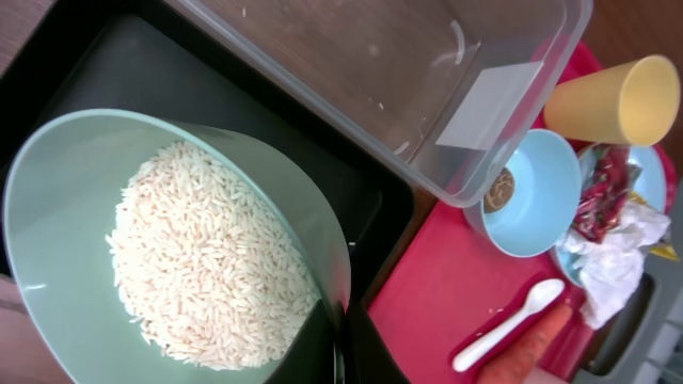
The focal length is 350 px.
Depth reading at the rice bowl at (x=64, y=192)? Use a full sentence.
Seen from the camera, the rice bowl at (x=64, y=192) lies at a depth of 0.106 m.
Is the shallow black rectangular tray at (x=107, y=64) more distant from the camera than 0.15 m? Yes or no?
Yes
What's the z-distance of the surface at (x=82, y=88) from the camera? Use a full sentence.
The z-distance from the camera to the surface at (x=82, y=88) is 0.231 m.
Compute the depth of the surface at (x=658, y=349) in camera coordinates. Use a full sentence.
The z-distance from the camera to the surface at (x=658, y=349) is 0.407 m.
